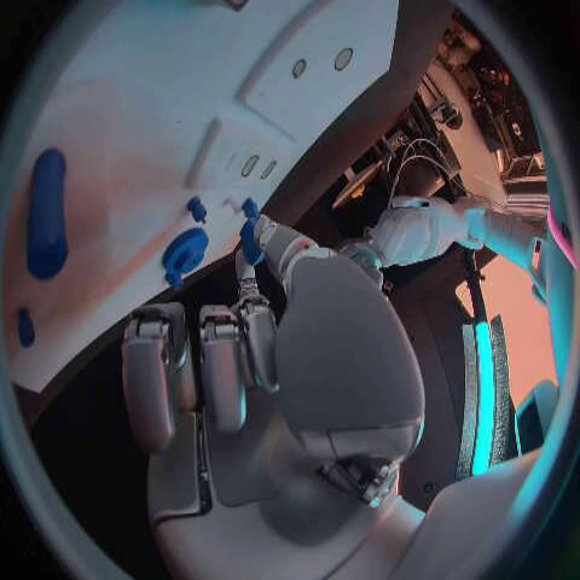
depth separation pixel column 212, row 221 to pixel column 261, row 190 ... 3cm.
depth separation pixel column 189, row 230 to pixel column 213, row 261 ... 15cm.
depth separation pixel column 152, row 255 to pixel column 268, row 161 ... 3cm.
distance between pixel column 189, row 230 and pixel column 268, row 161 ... 11cm.
